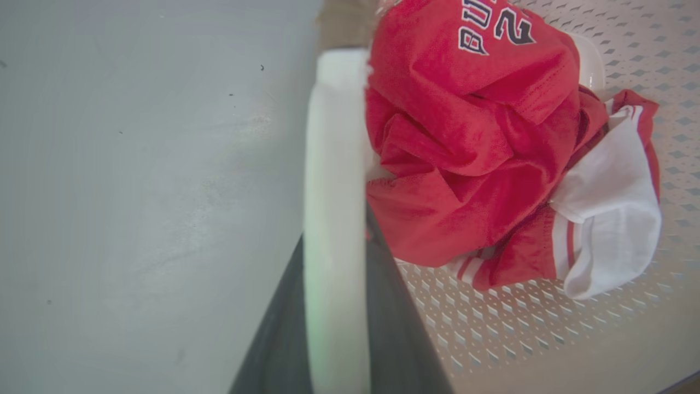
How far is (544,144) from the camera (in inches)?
6.96

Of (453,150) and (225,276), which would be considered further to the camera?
(225,276)

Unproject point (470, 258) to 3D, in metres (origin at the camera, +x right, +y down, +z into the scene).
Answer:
(0.097, 0.056, 0.212)

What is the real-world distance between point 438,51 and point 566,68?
0.282ft

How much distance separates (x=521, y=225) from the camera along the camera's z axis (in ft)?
0.651

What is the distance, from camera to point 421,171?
179mm

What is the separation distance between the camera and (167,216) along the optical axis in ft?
0.694

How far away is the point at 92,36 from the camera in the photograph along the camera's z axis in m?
0.179

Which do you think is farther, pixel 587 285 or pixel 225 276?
pixel 225 276

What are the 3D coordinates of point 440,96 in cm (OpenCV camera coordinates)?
(5.5, -5.5, 16.0)

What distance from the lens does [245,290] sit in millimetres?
234

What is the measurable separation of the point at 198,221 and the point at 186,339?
111mm

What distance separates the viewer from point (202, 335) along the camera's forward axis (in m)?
0.236

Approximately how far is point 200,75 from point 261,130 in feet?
0.189

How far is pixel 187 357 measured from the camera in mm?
238

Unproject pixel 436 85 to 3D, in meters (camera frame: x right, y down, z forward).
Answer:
(0.052, -0.061, 0.159)

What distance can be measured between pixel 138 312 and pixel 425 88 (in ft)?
0.928

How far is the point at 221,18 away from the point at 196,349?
277 millimetres

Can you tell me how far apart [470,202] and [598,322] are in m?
0.120

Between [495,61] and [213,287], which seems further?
[213,287]

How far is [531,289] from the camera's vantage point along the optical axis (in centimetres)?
20.6
